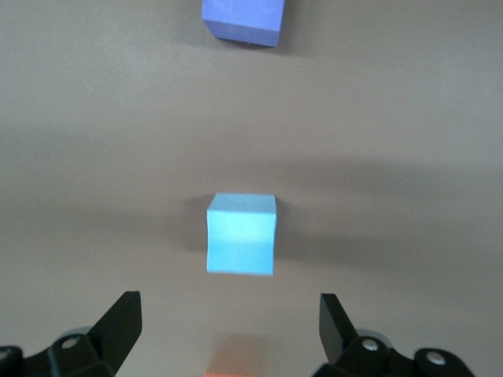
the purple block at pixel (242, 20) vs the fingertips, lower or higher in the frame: Higher.
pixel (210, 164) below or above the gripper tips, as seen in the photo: Above.
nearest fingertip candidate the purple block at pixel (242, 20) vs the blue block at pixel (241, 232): The blue block.
